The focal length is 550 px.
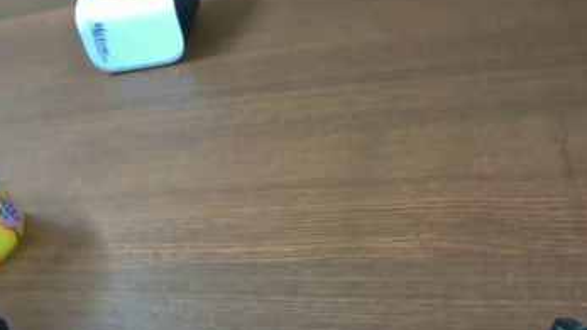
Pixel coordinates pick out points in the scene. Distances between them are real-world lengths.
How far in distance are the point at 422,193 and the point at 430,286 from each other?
0.191 ft

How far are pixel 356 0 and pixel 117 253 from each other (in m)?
0.30

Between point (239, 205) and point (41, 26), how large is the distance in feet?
1.39

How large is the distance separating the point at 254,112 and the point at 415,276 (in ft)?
0.57

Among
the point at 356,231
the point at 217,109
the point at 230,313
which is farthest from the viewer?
the point at 217,109

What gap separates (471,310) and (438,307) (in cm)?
1.3

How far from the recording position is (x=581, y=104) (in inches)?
12.51

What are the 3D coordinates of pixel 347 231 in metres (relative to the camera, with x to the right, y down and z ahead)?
(0.028, 0.034, 0.287)

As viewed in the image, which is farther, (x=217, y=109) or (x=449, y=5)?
(x=449, y=5)

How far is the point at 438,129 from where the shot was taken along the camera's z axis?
329 millimetres

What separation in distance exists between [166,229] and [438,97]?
0.19 meters

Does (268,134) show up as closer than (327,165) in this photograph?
No

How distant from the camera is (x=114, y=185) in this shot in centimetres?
35.7

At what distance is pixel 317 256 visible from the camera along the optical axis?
27.8cm

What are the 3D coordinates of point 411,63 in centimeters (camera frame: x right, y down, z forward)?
(8.3, -7.2, 38.7)

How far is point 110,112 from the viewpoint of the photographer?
42.9 centimetres

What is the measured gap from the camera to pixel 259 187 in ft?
1.07

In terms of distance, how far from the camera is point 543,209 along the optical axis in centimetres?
26.9

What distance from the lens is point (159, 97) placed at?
0.43m

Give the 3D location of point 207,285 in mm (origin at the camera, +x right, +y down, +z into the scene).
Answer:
(-44, 61, 281)

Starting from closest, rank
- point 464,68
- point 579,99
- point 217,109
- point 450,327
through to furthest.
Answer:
point 450,327
point 579,99
point 464,68
point 217,109

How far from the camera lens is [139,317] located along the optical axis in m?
0.28
